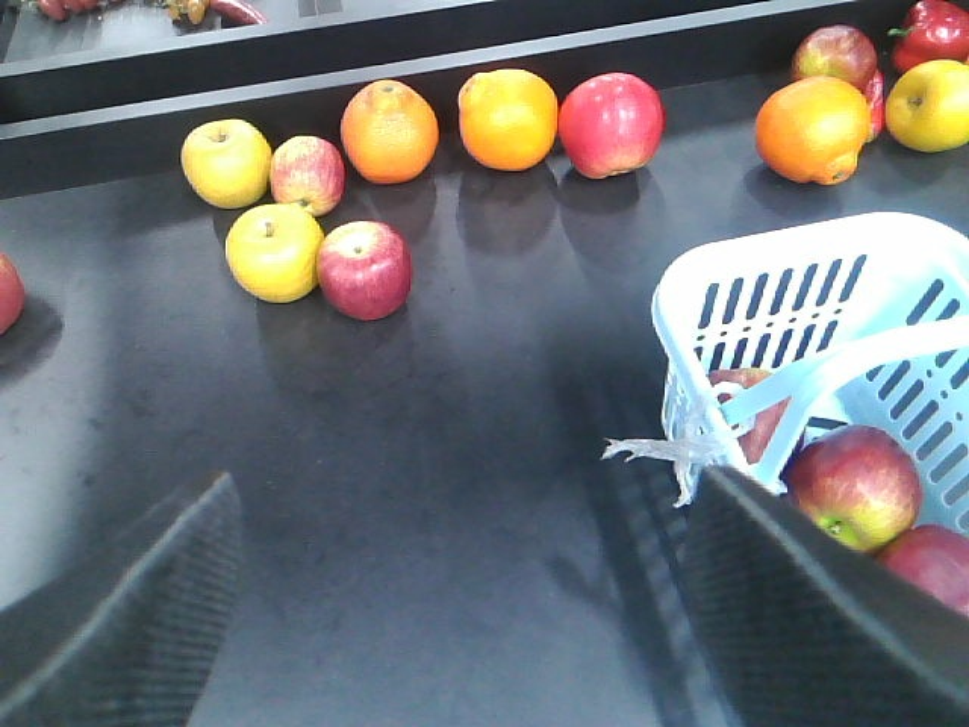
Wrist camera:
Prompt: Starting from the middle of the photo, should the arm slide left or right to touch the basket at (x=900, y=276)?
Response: Right.

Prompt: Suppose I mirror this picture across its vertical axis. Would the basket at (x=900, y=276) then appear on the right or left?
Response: Left.

